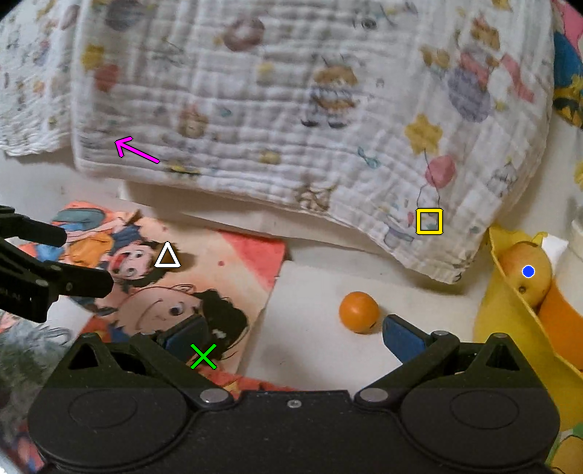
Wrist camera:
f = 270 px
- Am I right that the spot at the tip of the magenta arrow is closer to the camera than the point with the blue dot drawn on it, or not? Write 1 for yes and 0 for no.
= 0
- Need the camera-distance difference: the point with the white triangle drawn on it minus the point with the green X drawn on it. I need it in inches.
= 2.6
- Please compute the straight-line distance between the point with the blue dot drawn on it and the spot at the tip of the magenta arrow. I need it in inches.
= 14.4
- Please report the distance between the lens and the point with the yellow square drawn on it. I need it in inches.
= 7.7
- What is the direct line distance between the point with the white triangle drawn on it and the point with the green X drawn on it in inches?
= 4.6
